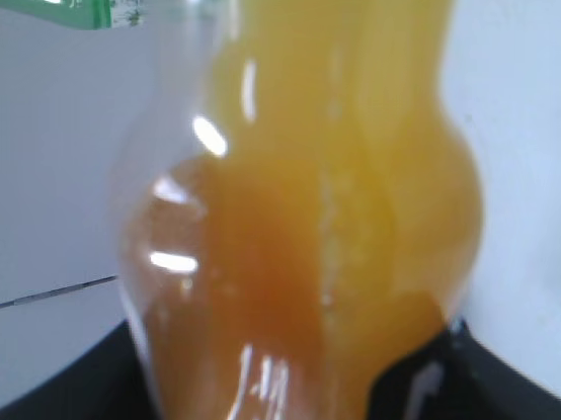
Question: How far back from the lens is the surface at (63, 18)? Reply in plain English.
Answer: The camera is 22.1 cm from the surface at (63, 18).

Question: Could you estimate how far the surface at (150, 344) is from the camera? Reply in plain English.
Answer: Estimated at 9.3 cm.

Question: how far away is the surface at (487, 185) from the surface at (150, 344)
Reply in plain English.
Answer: My estimate is 18.8 cm.

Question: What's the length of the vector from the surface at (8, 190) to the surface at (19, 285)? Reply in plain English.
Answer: ~6.8 cm

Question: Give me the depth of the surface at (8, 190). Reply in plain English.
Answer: The surface at (8, 190) sits about 34.9 cm away.

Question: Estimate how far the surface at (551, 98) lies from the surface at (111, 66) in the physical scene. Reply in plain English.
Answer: About 29.3 cm apart.

